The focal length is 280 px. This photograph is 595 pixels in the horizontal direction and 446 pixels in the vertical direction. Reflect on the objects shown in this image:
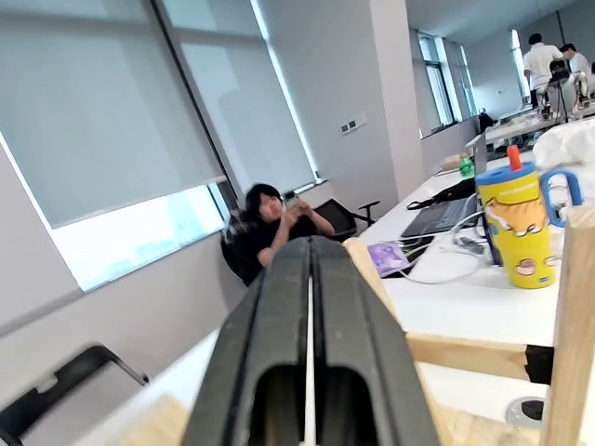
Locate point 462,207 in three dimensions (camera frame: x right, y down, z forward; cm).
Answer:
(57.0, -10.2, 100.2)

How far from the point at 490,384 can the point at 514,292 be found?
0.22 m

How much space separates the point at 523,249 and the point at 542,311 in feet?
0.33

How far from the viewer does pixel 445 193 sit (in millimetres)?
1180

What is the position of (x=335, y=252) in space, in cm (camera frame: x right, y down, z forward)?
(1.0, 0.5, 8.2)

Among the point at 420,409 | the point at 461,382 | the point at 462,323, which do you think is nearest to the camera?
the point at 420,409

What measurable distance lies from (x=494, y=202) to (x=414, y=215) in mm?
709

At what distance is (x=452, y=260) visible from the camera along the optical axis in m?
0.69

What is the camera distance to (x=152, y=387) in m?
0.64

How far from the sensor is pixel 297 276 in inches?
2.84

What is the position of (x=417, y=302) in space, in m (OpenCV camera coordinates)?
(0.237, 0.134, 0.575)

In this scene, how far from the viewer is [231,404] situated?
0.167ft

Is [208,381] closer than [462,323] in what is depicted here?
Yes

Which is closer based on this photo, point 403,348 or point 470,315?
point 403,348

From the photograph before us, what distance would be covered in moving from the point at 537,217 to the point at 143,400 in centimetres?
81.6

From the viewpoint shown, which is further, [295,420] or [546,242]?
[546,242]

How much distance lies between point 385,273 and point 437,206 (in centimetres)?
55.5

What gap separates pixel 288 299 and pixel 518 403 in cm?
37.6

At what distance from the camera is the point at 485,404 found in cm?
32.0

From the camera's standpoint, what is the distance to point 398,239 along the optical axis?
957 mm

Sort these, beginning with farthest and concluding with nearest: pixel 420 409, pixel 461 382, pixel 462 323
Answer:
pixel 462 323
pixel 461 382
pixel 420 409

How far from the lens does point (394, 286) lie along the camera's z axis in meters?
0.67

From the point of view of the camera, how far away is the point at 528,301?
45.4 cm
